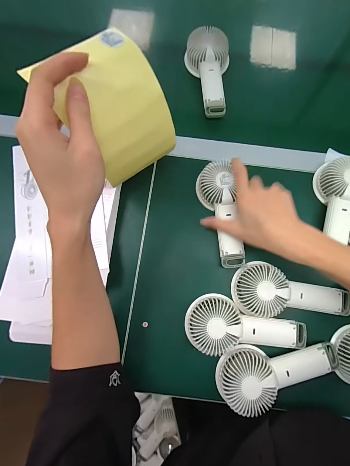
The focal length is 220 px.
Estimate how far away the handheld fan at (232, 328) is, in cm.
34.1
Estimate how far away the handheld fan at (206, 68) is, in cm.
42.7
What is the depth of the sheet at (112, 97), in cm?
25.9
